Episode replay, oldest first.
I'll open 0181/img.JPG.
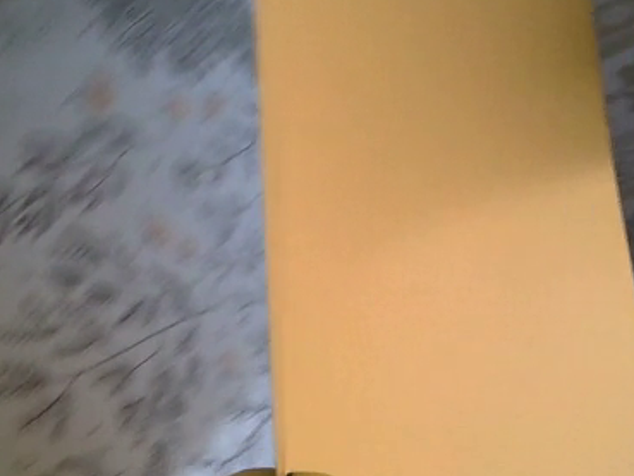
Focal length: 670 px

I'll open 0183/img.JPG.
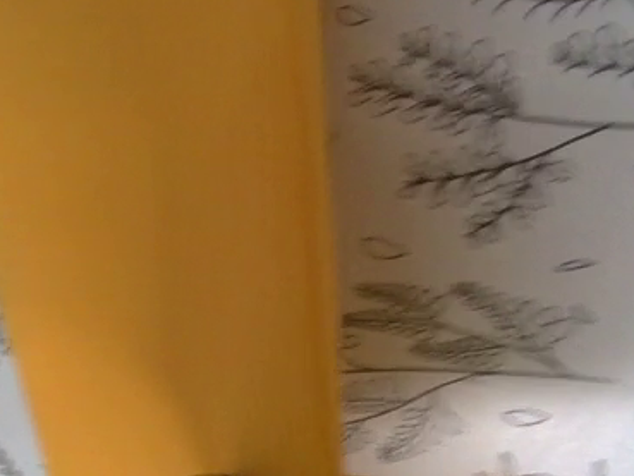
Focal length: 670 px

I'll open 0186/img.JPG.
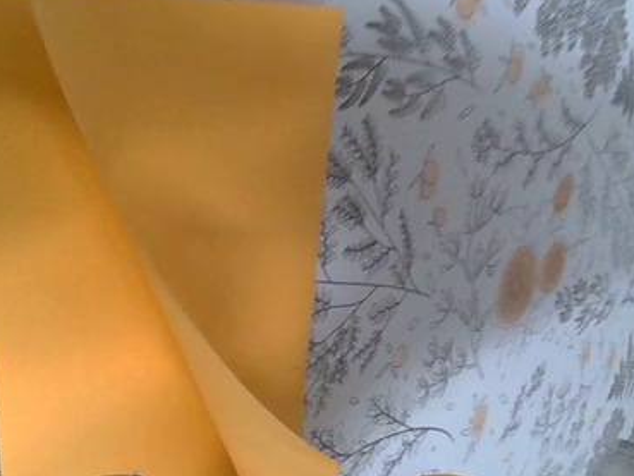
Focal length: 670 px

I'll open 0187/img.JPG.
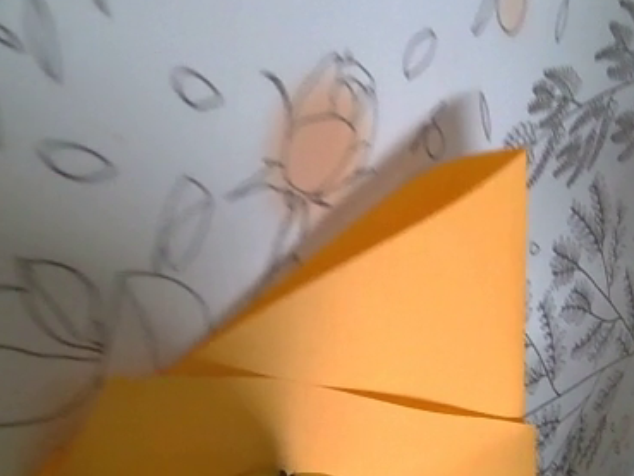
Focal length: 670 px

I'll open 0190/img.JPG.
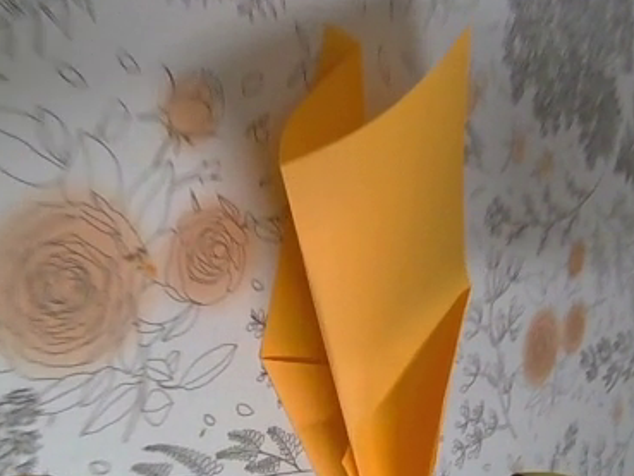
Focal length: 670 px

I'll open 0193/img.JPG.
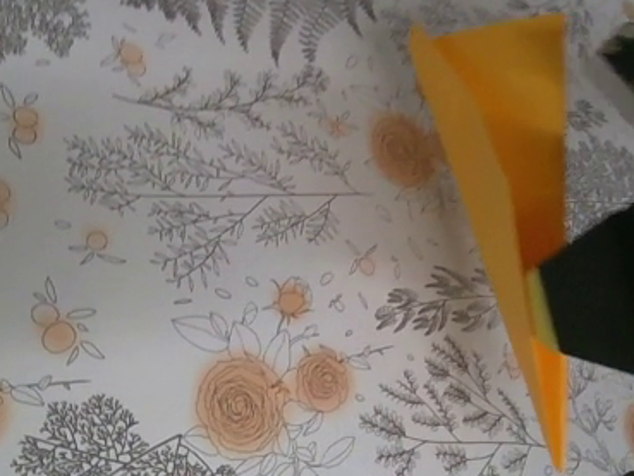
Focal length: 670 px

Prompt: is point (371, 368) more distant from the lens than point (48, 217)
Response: yes

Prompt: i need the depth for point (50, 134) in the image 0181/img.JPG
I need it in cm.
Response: 26.0

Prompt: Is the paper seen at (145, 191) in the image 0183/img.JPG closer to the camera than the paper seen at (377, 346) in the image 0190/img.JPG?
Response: yes

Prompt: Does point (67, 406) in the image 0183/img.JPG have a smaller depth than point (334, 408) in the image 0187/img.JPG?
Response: no

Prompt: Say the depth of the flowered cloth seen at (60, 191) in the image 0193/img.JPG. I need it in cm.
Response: 26.4

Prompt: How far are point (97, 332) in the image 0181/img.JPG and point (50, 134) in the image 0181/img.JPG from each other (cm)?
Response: 8.1

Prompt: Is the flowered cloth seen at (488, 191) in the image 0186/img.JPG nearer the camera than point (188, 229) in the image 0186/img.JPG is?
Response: no

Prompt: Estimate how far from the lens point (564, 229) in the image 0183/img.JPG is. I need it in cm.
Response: 10.4

